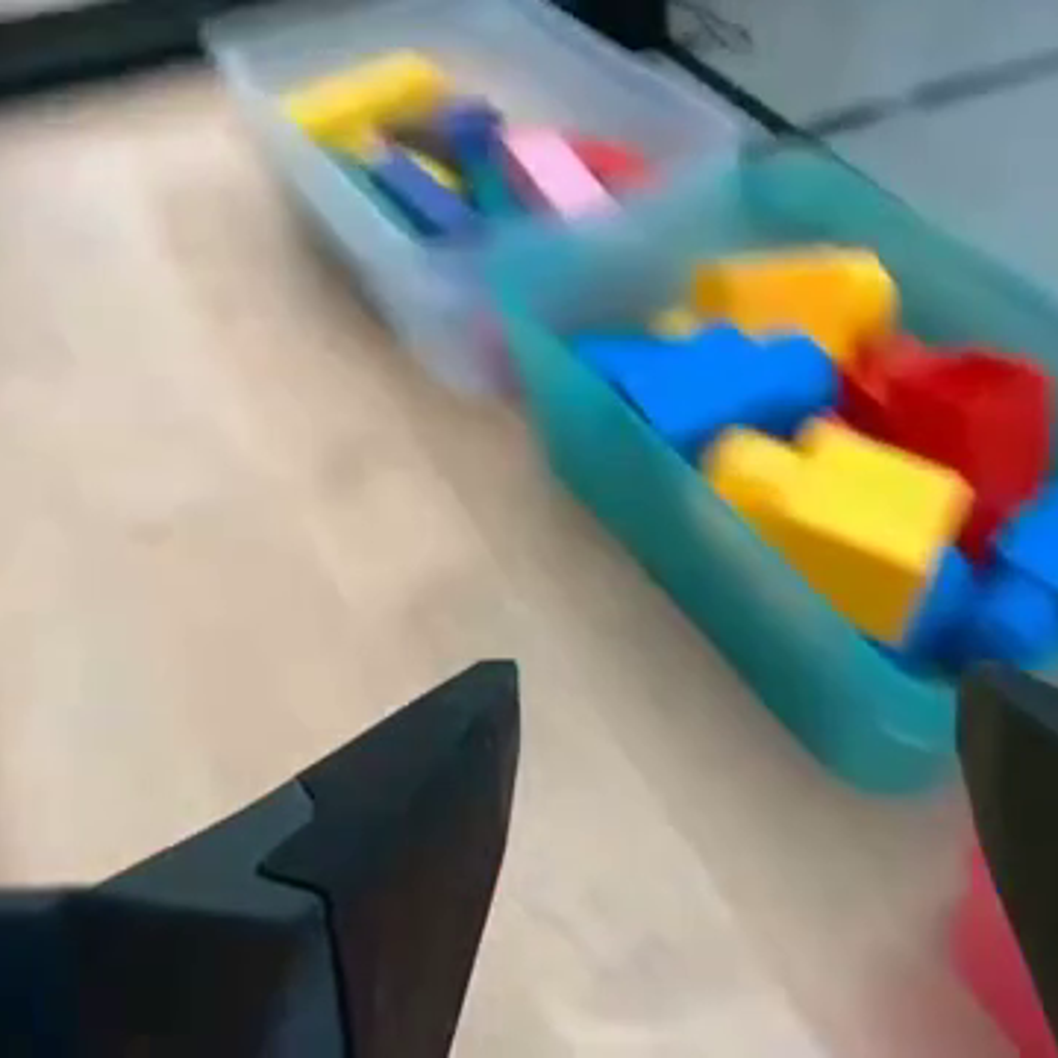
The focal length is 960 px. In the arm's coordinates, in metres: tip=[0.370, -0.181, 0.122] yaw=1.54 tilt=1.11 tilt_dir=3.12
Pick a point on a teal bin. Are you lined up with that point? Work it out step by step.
Teal bin: at (718, 589)
Spot straight below the gripper: (715, 1028)
Gap right in the picture ≈ 0.004 m
Gap up in the picture ≈ 0.095 m
Picture right, in the arm's axes = (cos(yaw), sin(yaw)) = (cos(1.54), sin(1.54)) = (0.031, 1.000)
Picture up, in the arm's axes = (-sin(yaw), cos(yaw)) = (-1.000, 0.031)
Move = gap right · picture right + gap up · picture up = 0.004 · (0.031, 1.000) + 0.095 · (-1.000, 0.031) = (-0.095, 0.007) m
Goal = tip + move = (0.370, -0.181) + (-0.095, 0.007) = (0.275, -0.174) m
Length of the move = √((-0.095)² + 0.007²) = 0.095 m
Lined up (within 0.02 m)? 0.095 ≥ 0.02, so no
